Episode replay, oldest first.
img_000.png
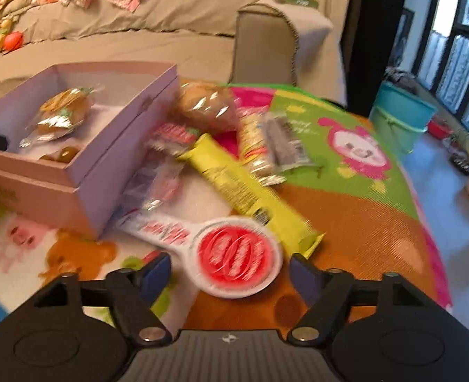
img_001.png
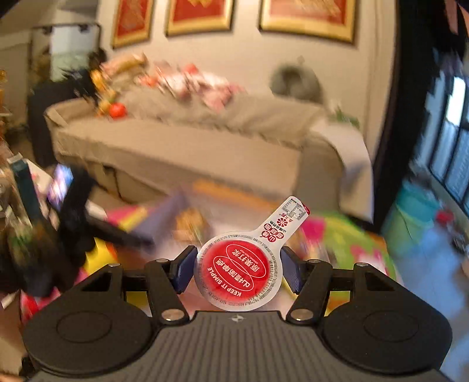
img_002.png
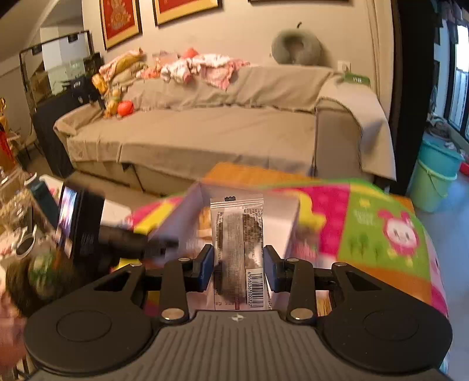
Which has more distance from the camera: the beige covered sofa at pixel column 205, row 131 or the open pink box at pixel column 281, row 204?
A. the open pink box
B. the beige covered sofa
B. the beige covered sofa
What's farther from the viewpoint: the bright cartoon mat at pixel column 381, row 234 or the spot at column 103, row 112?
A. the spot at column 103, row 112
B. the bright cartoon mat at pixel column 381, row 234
A. the spot at column 103, row 112
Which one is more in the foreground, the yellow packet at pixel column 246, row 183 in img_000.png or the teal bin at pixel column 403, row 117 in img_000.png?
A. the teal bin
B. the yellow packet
B. the yellow packet
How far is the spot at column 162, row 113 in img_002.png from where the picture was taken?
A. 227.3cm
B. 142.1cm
B. 142.1cm
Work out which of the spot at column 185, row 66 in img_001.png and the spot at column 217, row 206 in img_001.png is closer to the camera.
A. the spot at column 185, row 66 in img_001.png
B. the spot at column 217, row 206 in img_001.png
B. the spot at column 217, row 206 in img_001.png
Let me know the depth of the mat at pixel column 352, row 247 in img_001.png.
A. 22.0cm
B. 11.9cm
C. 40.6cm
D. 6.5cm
C. 40.6cm
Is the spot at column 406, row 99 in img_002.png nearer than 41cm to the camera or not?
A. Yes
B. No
B. No
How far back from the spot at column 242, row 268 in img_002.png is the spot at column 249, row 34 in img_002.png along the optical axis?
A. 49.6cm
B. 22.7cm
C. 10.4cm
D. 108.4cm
D. 108.4cm
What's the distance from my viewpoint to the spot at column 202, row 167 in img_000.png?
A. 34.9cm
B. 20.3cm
B. 20.3cm
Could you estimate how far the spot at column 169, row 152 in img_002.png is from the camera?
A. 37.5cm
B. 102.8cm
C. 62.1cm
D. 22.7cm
B. 102.8cm
